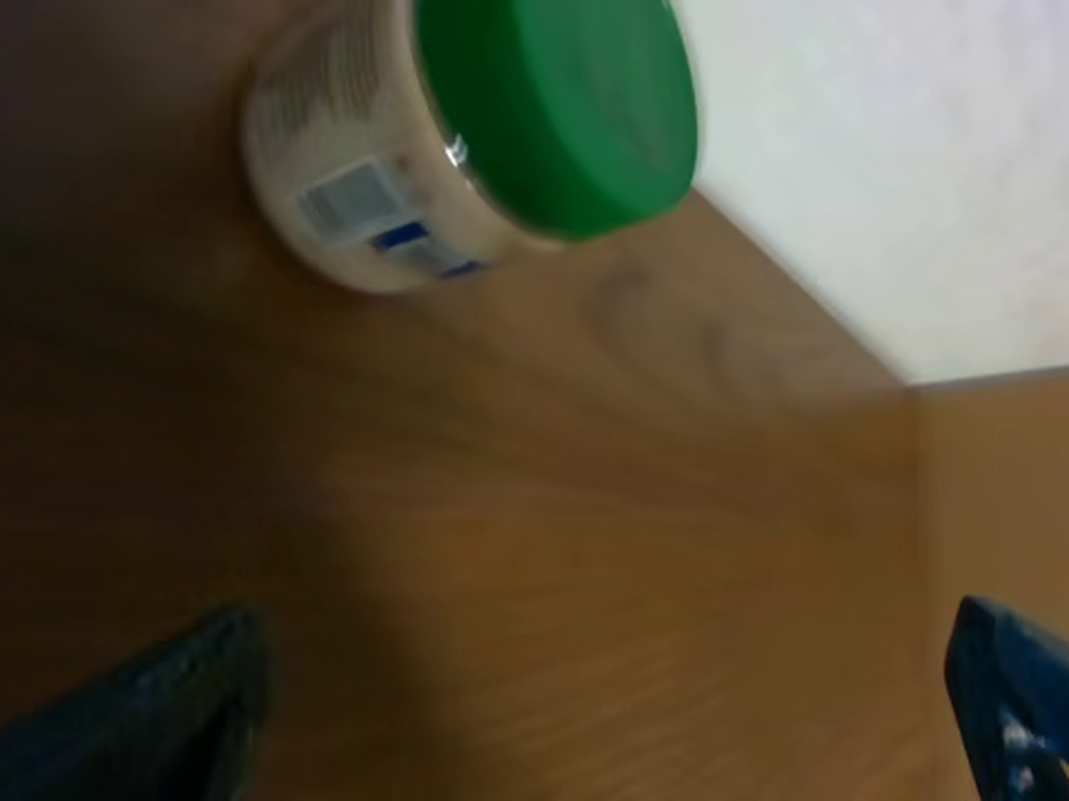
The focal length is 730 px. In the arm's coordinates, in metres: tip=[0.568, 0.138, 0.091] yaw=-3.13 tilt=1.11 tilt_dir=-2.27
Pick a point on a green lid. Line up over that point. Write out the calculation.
Green lid: pixel (555, 74)
Where the gripper would land: (225, 649)
Offset right in the picture: about -0.005 m, after correcting for the viewing angle (in raw pixels, the point is right of the landing spot)
Offset up in the picture: about 0.096 m
Picture right, in the arm's axes = (cos(yaw), sin(yaw)) = (cos(-3.13), sin(-3.13)) = (-1.000, -0.012)
Picture up, in the arm's axes = (-sin(yaw), cos(yaw)) = (0.012, -1.000)
Move = offset right * picture right + offset up * picture up = -0.005 * (-1.000, -0.012) + 0.096 * (0.012, -1.000) = (0.006, -0.096) m
Target = tip + move = (0.568, 0.138) + (0.006, -0.096) = (0.574, 0.042) m
Distance to move = sqrt(0.006^2 + (-0.096)^2) = 0.096 m
Already lined up (within 0.02 m)? 0.096 >= 0.02, so no
